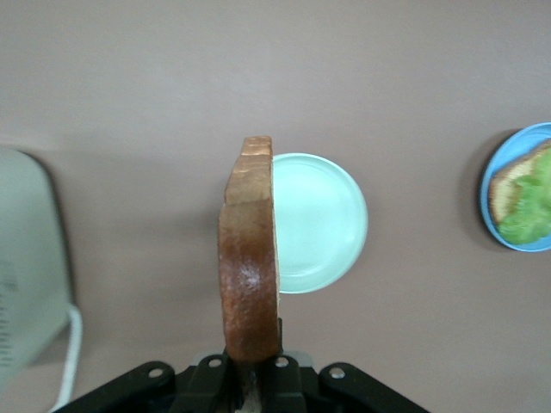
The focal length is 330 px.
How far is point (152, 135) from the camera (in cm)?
44.3
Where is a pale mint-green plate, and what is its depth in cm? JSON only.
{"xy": [323, 220], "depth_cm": 48.6}
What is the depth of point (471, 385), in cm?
58.0
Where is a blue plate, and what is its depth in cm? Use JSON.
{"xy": [487, 215], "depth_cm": 49.0}
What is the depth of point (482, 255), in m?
0.536
